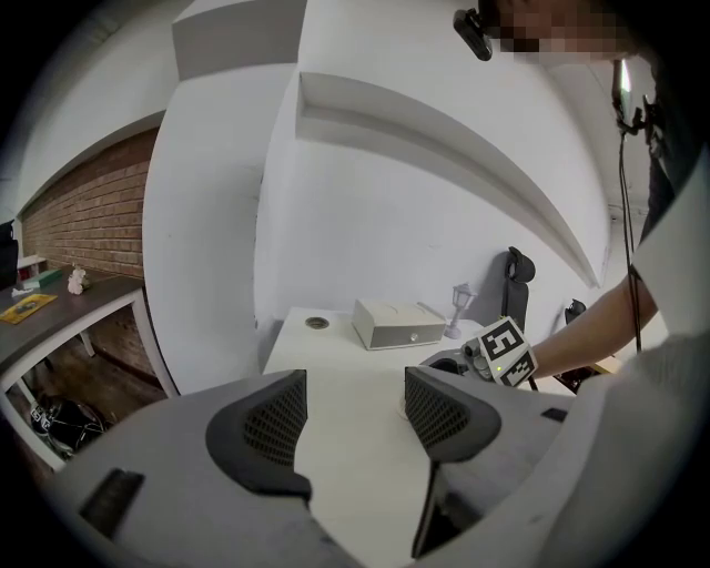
Does the camera see the point at x=413, y=384 from a shorter distance than the point at x=387, y=162? Return a boolean.
Answer: true
Please tell me the depth of the point at x=343, y=227 as seen from the camera. (in cm) Leave out the unit.
Answer: 56.7
depth check: the point at x=455, y=361 beyond the point at x=275, y=331? Return a boolean.
Answer: false
